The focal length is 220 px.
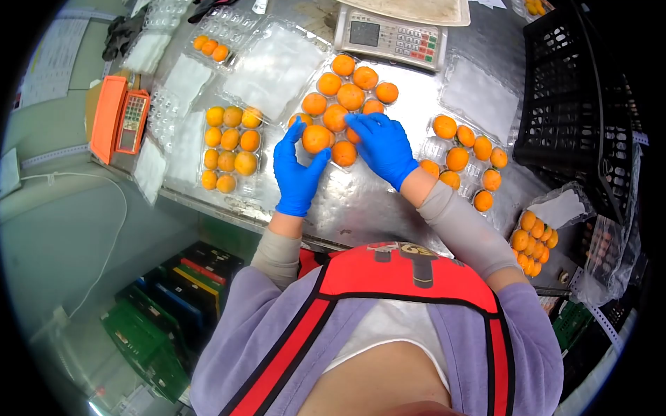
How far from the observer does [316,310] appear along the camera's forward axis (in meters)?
0.202

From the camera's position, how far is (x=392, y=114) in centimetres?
40.5

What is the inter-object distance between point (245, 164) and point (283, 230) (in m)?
0.177

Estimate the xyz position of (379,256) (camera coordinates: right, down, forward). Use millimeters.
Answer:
(61, 64, 273)

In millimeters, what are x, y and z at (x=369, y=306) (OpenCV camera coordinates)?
(38, 102, 205)

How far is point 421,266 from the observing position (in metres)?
0.245

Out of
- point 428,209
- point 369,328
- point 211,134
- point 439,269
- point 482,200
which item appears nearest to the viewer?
point 369,328

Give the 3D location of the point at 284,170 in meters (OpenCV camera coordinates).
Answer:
(-0.079, -0.062, 0.346)

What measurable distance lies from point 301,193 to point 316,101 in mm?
196

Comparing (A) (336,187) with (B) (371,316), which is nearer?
(B) (371,316)

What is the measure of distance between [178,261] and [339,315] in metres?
1.459

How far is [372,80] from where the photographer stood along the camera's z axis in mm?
372

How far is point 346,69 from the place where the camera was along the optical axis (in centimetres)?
37.4

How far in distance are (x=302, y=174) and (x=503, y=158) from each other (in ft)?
1.435

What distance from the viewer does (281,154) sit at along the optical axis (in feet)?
1.113

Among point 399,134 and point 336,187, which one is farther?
point 336,187

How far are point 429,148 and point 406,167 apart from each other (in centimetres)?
12.9

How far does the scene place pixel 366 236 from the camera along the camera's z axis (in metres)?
0.480

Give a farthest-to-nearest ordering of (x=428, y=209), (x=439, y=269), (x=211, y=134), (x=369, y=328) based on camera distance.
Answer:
(x=211, y=134) → (x=428, y=209) → (x=439, y=269) → (x=369, y=328)

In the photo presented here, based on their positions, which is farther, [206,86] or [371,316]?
[206,86]

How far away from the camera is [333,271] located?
253mm

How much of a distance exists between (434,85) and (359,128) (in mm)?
238

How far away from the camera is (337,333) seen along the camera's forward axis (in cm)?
18.1
